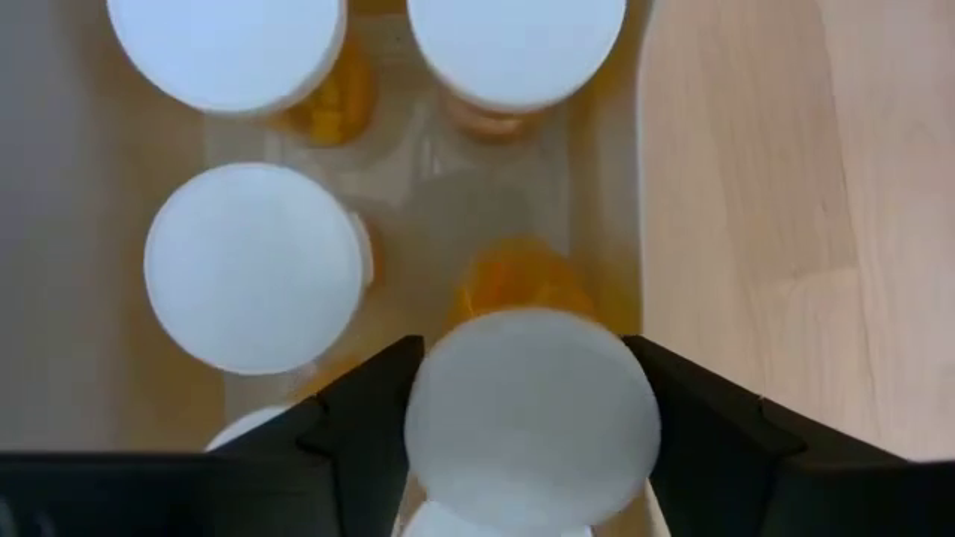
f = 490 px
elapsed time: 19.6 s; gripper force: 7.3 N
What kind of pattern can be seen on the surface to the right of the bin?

It has a light wood grain pattern with thin darker lines.

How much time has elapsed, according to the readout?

19.6 s

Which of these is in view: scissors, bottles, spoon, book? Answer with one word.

Bottles

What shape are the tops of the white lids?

Round, like flat discs

